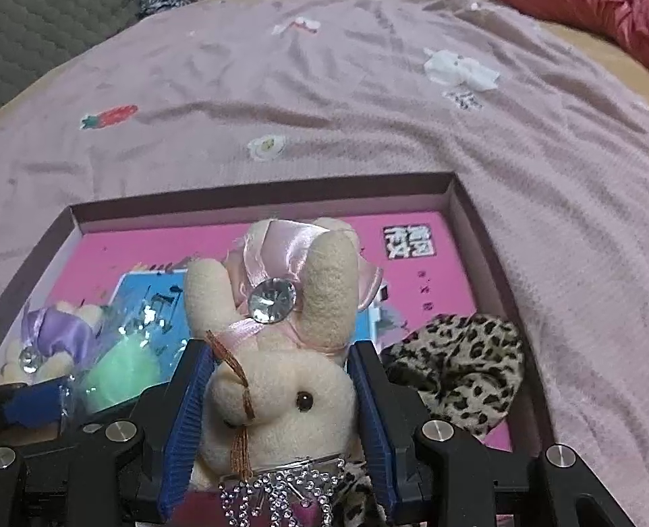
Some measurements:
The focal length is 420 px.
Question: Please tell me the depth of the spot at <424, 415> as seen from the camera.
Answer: Around 0.086 m.

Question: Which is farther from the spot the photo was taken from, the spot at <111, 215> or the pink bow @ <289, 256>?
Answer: The spot at <111, 215> sits farther back.

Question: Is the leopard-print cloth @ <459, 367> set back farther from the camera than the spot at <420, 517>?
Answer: yes

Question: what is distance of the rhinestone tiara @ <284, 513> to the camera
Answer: Roughly 0.090 m.

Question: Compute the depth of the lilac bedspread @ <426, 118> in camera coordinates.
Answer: About 0.355 m.

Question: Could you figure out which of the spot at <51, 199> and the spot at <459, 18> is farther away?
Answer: It's the spot at <459, 18>.

